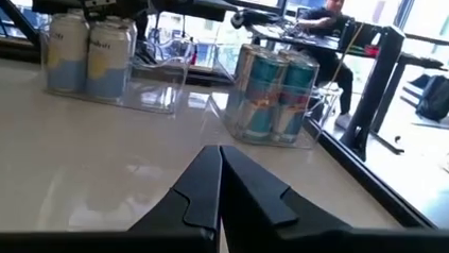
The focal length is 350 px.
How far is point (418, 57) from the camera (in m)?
3.254
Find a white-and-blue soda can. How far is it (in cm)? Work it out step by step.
Position in the image: (69, 30)
Edges: (64, 92), (68, 13)
Span in pixels = √((68 − 64)² + (92 − 13)²) = 79 px
Physical span ≈ 12.9 cm
Distance = focal length × physical span / span in pixels = 350 × 12.9 / 79 = 57.2 cm
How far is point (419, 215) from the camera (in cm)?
42.5
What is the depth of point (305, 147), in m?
0.581
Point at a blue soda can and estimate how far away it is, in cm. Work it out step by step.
Position in the image: (270, 66)
Edges: (260, 100), (273, 53)
Span in pixels = √((273 − 260)² + (100 − 53)²) = 49 px
Physical span ≈ 7.7 cm
Distance = focal length × physical span / span in pixels = 350 × 7.7 / 49 = 55.0 cm
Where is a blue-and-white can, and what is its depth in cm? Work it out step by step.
Position in the image: (109, 36)
Edges: (106, 98), (111, 18)
Span in pixels = √((111 − 106)² + (98 − 18)²) = 80 px
Physical span ≈ 13.5 cm
Distance = focal length × physical span / span in pixels = 350 × 13.5 / 80 = 59.1 cm
